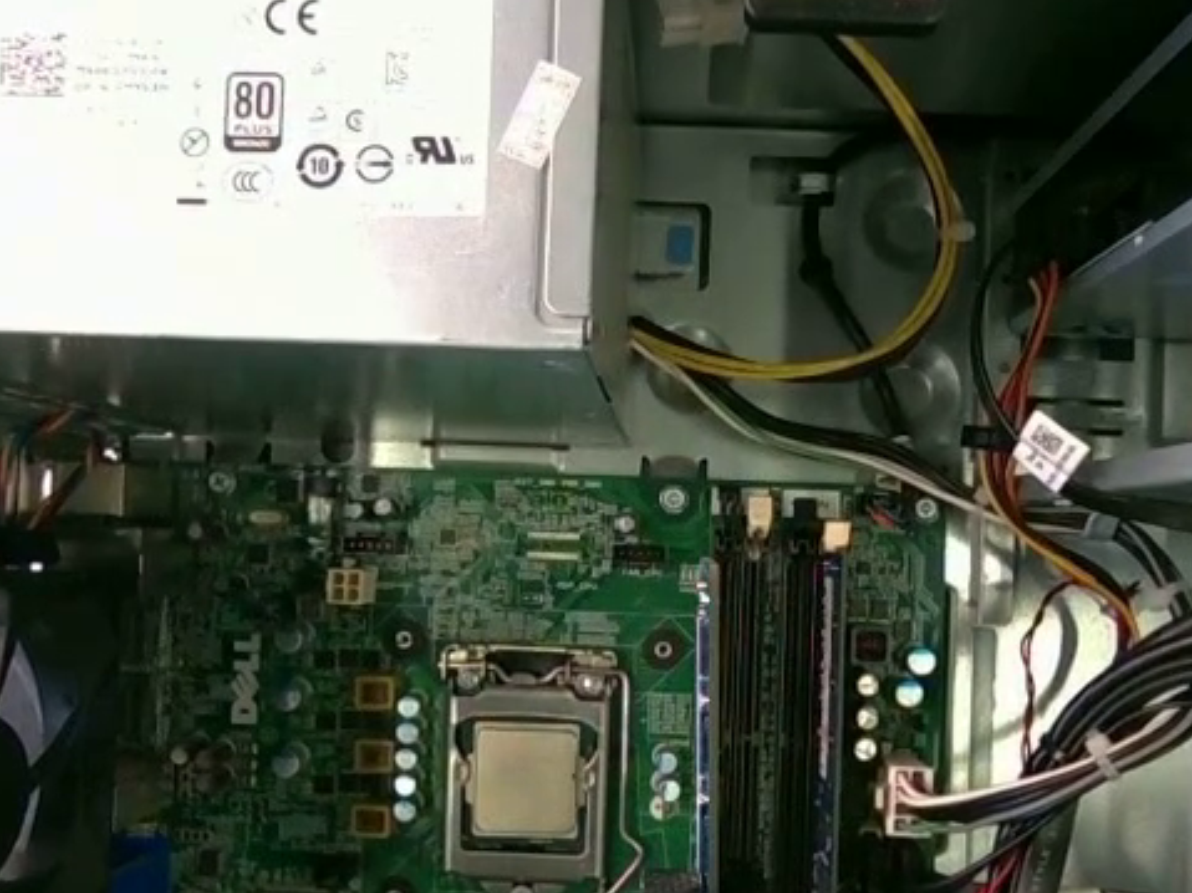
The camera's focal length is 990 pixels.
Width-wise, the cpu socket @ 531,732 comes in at 4 centimeters.
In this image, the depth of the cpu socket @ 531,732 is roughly 28 centimeters.
